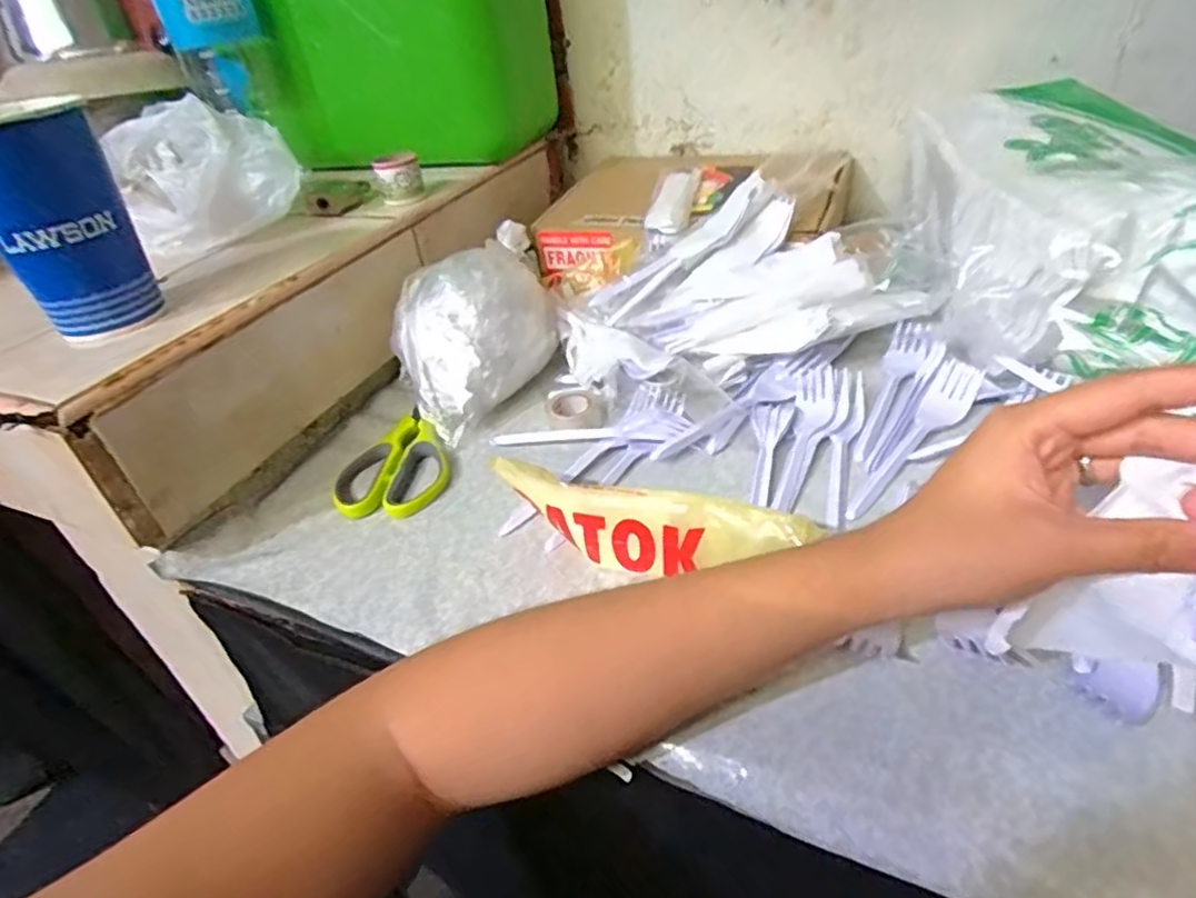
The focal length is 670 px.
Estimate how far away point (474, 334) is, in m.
0.469
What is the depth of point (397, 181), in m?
0.558
